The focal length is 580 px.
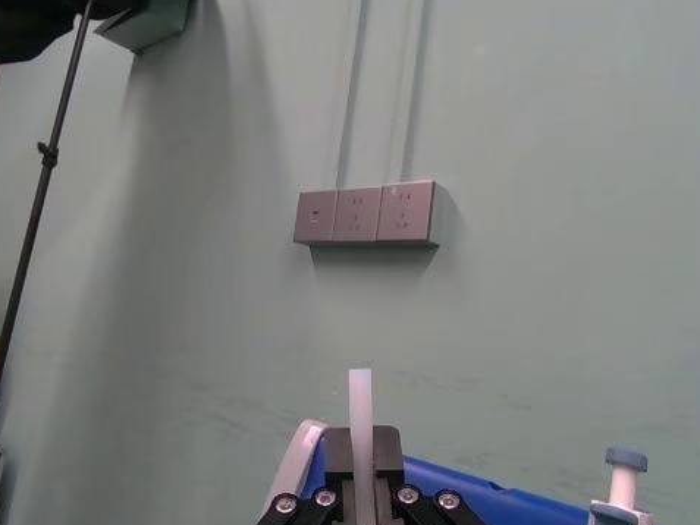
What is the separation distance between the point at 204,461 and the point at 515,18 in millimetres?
907

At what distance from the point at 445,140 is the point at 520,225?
0.601ft

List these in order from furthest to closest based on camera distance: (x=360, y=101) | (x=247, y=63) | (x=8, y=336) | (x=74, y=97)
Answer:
(x=74, y=97)
(x=247, y=63)
(x=8, y=336)
(x=360, y=101)

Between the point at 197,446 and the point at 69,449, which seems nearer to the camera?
the point at 197,446

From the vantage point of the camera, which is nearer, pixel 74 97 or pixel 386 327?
pixel 386 327

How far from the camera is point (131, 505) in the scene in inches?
46.35

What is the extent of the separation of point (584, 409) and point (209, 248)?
2.537 ft

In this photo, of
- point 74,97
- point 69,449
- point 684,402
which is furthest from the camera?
point 74,97

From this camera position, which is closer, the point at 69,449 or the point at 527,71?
the point at 527,71

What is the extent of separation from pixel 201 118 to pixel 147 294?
41.6 cm

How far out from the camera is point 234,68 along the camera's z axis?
123.8 cm

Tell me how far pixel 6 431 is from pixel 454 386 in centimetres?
143.8

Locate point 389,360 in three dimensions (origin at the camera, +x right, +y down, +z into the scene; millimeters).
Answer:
(57, 141, 848)

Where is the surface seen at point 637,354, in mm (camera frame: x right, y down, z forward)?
(314, 100, 647)

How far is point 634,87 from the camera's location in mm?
701

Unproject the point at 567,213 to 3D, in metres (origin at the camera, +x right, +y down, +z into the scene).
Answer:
(0.268, -0.062, 0.724)

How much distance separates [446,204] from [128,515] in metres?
0.912

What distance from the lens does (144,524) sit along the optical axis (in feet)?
3.732

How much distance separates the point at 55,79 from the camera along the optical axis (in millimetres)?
1943

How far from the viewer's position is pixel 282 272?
3.360 ft

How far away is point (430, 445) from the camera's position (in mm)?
783

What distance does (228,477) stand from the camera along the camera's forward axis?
101.4 cm

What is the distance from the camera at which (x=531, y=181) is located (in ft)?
2.496
